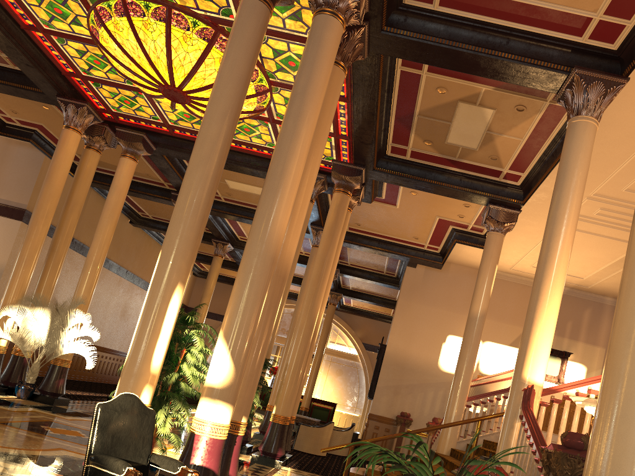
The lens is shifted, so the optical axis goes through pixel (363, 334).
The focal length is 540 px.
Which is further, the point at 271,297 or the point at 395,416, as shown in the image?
the point at 395,416

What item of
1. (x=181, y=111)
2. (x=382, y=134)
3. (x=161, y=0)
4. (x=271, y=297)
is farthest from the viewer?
(x=181, y=111)

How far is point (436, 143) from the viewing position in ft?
31.3

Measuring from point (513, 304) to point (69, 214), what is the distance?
1177 centimetres

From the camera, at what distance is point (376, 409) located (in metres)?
15.8

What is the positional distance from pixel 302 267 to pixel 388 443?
861 cm

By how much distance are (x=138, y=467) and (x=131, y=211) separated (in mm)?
17180

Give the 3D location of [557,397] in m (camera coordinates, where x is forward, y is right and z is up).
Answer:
(6.13, 2.25, -0.72)

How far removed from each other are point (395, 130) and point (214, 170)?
4.77 meters

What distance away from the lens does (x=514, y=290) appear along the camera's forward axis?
52.8 feet

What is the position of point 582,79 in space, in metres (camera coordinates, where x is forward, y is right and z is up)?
(6.42, 2.61, 3.04)

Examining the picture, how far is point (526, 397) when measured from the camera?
5893 mm

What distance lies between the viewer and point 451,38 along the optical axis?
21.7 feet

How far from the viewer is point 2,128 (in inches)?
540

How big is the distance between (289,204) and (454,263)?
1146 centimetres

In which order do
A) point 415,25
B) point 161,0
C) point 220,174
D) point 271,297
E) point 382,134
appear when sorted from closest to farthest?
point 220,174 < point 271,297 < point 415,25 < point 161,0 < point 382,134

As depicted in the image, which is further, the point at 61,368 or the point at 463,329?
the point at 463,329

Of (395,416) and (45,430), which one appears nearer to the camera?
(45,430)

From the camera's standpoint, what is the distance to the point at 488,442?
981 cm

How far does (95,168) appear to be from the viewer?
11614 mm

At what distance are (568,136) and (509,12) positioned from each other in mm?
1583

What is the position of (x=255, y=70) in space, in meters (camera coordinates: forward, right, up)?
(8.39, -1.69, 4.11)

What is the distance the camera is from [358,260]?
18.2 meters
